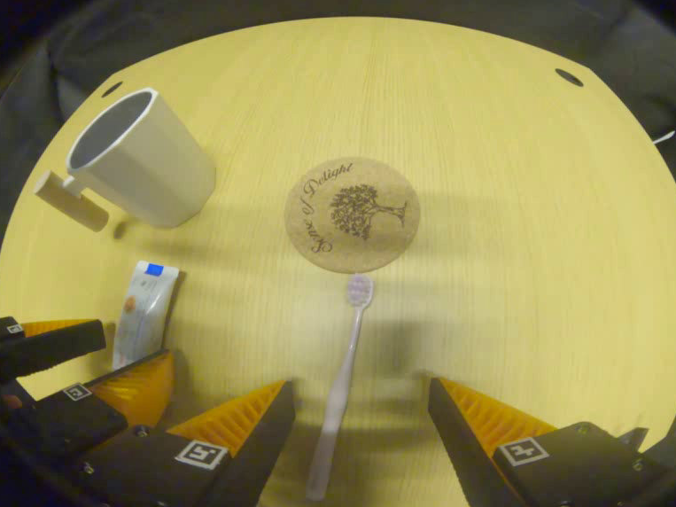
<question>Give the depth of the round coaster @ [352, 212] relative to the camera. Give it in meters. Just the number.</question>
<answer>0.196</answer>
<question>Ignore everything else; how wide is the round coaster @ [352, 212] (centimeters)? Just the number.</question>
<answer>9.7</answer>
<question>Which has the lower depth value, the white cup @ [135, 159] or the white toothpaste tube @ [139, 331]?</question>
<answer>white cup</answer>
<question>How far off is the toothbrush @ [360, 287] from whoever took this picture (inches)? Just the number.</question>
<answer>7.3</answer>
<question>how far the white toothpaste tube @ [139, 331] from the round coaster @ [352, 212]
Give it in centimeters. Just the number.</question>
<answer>19.0</answer>
